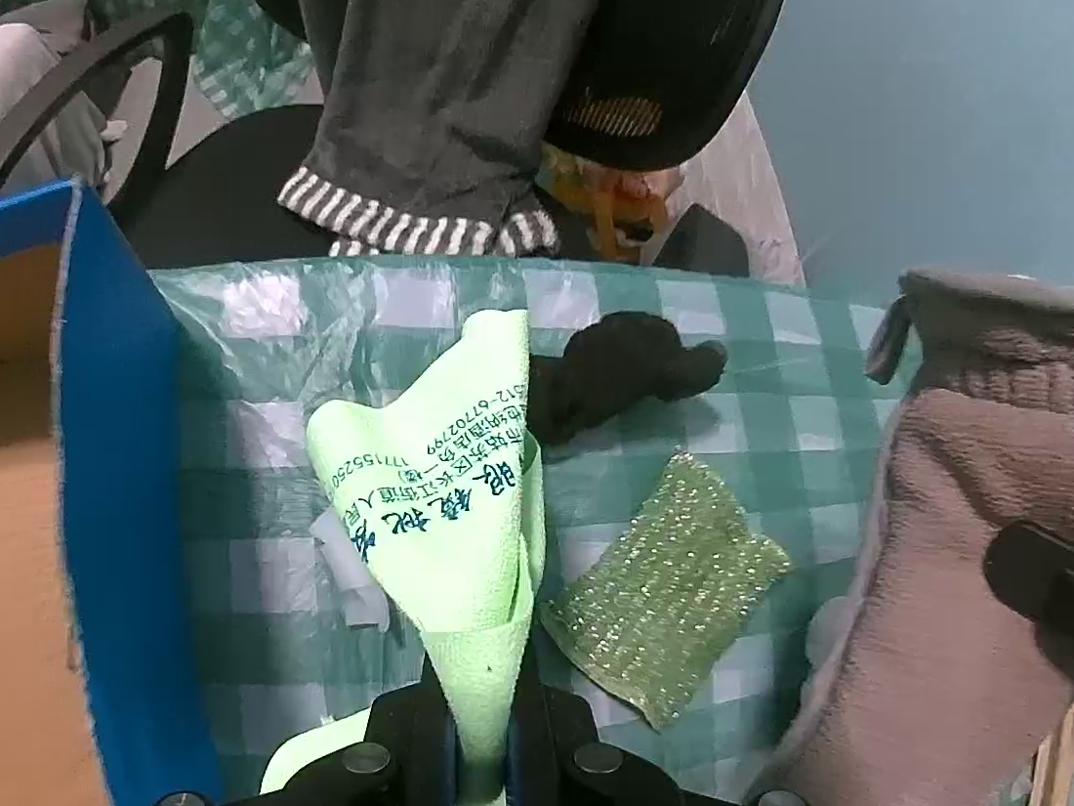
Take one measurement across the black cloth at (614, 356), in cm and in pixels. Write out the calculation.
True span ≈ 3.9 cm
Opposite edges: (601, 319), (633, 408)
Apparent span = sqrt((633 - 601)^2 + (408 - 319)^2) = 95 px
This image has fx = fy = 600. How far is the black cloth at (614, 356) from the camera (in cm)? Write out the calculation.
Distance from the camera = focal length * true span / apparent span = 600 * 3.9 / 95 = 24.6 cm
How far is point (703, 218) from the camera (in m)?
0.39
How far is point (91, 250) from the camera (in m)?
0.14
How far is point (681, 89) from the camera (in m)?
0.36
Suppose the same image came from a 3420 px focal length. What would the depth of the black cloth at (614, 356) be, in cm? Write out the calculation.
Distance from the camera = focal length * true span / apparent span = 3420 * 3.9 / 95 = 140.4 cm
